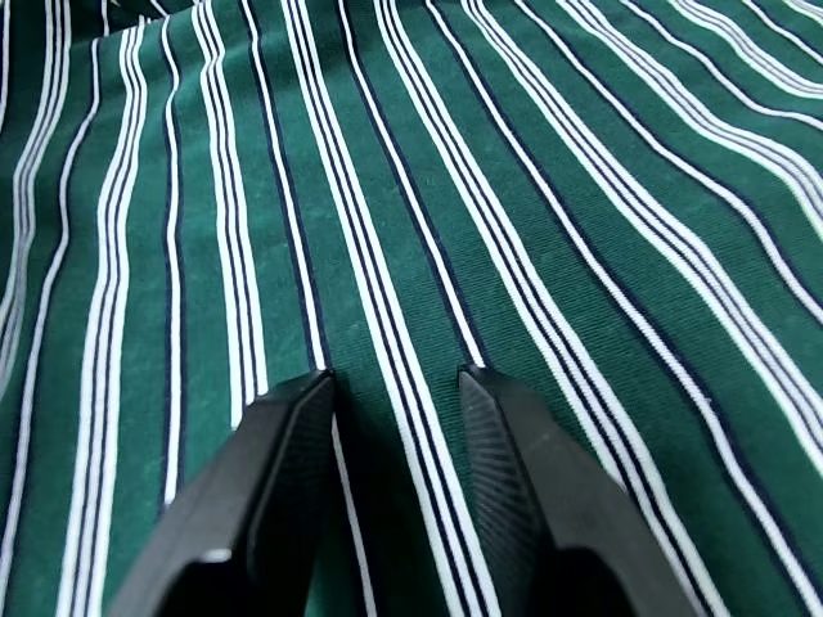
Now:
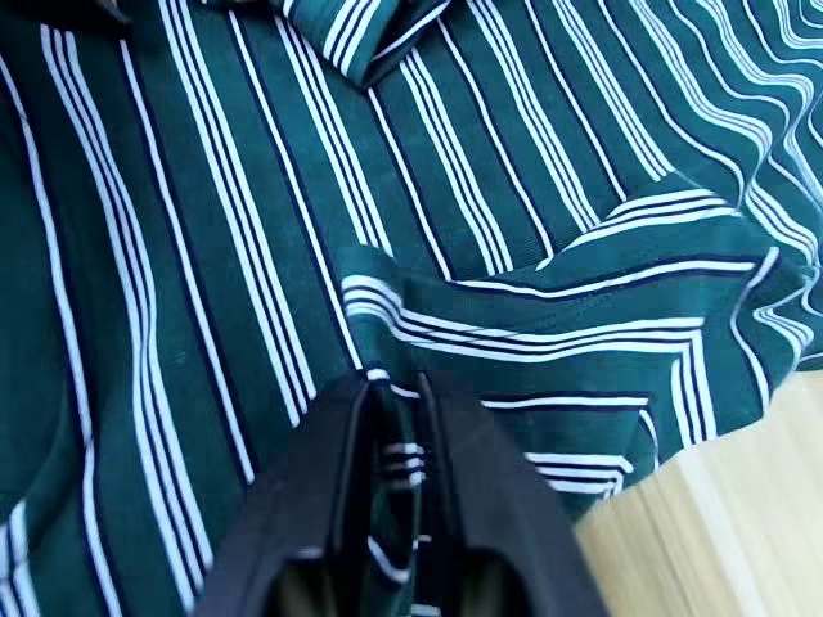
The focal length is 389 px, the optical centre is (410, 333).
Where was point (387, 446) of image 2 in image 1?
moved
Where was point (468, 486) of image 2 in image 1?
on the gripper
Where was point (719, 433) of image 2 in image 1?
out of view
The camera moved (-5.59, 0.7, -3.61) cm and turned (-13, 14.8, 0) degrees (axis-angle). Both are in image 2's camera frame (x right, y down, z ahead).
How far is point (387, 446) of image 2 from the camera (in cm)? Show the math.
Same point in image 1: it moved, so can't triangulate
Depth by eye ≈ 9.4 cm
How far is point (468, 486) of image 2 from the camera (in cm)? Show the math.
Same point in image 1: it moves with the camera, so can't triangulate
Depth by eye ≈ 6.5 cm
